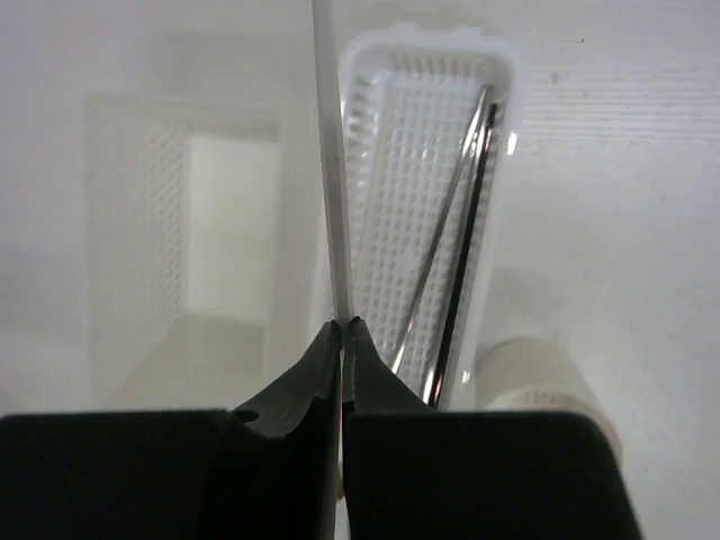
[request] Judge whether the spot at 86,79 lies more than 60 centimeters away from the camera.
(A) No
(B) Yes
[reply] A
[request] I'd like the distance from the camera to the spot at 217,393.
(A) 73 centimeters
(B) 37 centimeters
[reply] B
[request] From the spot at 456,152, how far is the spot at 6,323?
(A) 44 centimeters
(B) 150 centimeters
(C) 81 centimeters
(D) 24 centimeters
[reply] A
[request] If I'm looking through this camera, how far away is the spot at 299,352?
(A) 34 centimeters
(B) 24 centimeters
[reply] A
[request] distance from camera to the spot at 456,152?
(A) 20 centimeters
(B) 28 centimeters
(C) 40 centimeters
[reply] B
[request] I want to know how far the spot at 6,323 is from the camera.
(A) 42 centimeters
(B) 78 centimeters
[reply] A
[request] Report the depth value at the spot at 138,154.
(A) 28 centimeters
(B) 44 centimeters
[reply] A
[request] Can you tell how far the spot at 318,369 is from the camera?
(A) 10 centimeters
(B) 6 centimeters
(C) 16 centimeters
(D) 4 centimeters
[reply] A
